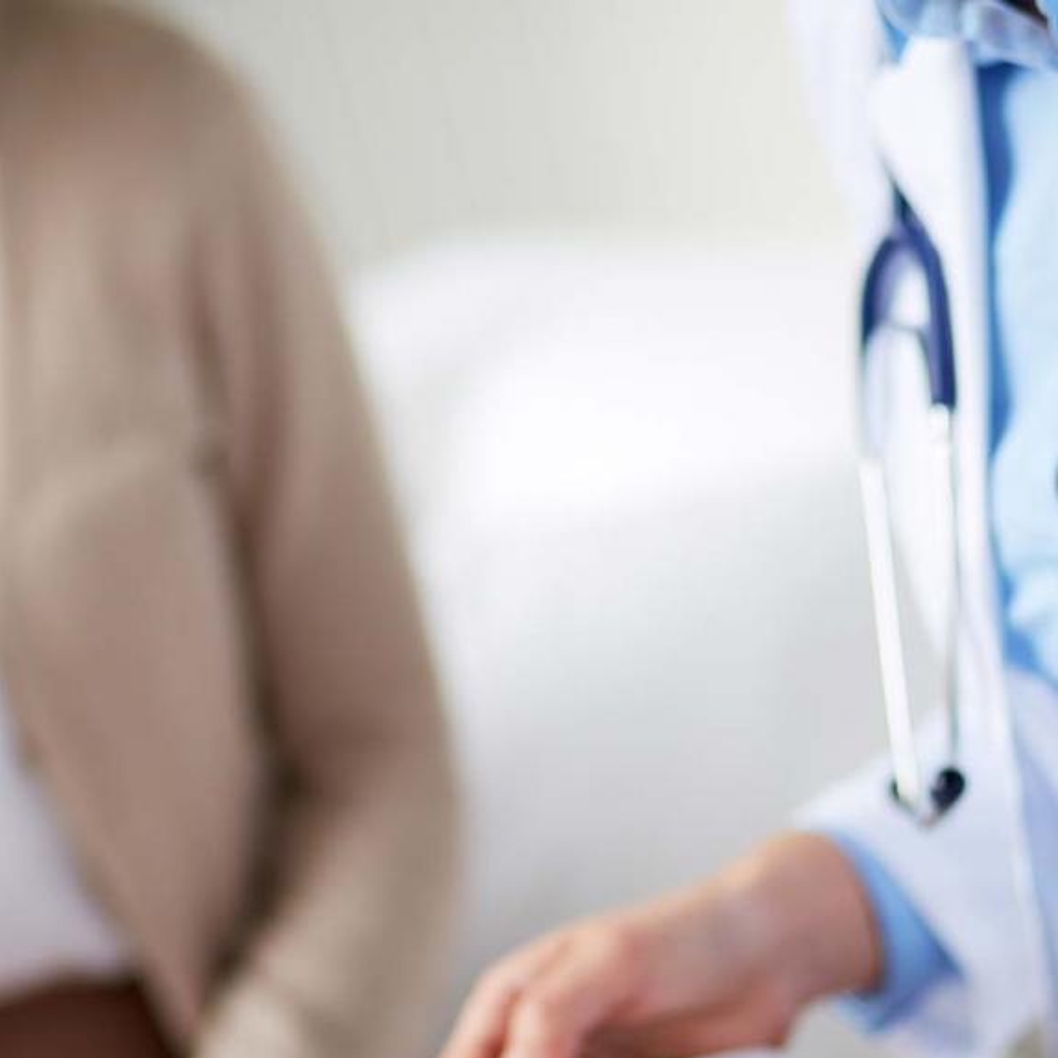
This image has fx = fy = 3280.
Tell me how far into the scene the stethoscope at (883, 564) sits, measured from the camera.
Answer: ~1.30 meters.
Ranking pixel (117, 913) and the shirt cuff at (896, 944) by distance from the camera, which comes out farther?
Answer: Pixel (117, 913).
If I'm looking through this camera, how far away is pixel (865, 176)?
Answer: ~1.30 meters.
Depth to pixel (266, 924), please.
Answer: ~1.67 meters.
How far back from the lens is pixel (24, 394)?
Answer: ~1.59 meters.
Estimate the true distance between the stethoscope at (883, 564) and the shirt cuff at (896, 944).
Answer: ~0.15 meters.
